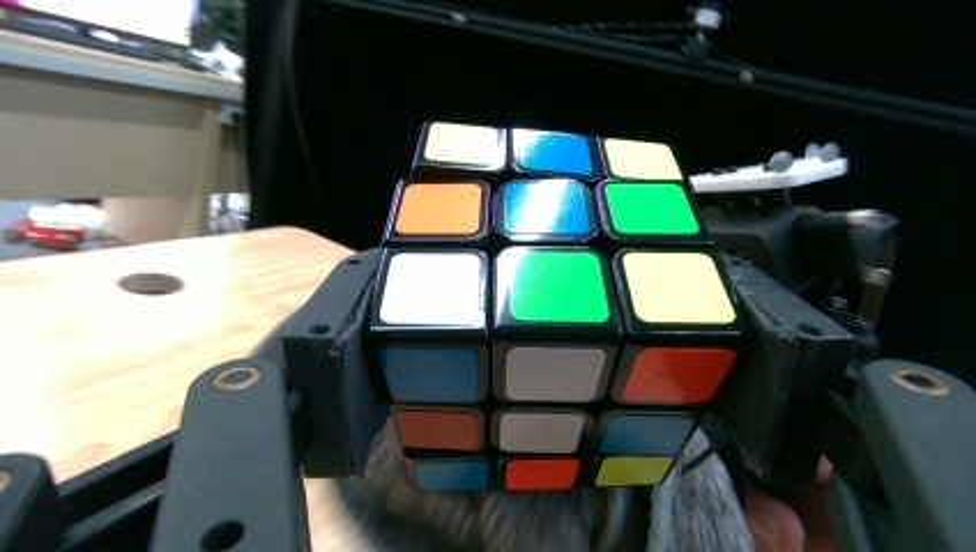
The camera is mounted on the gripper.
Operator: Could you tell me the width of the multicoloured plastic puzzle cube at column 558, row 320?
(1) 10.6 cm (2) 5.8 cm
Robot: 2
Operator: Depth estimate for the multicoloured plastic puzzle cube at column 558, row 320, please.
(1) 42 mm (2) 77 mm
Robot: 2
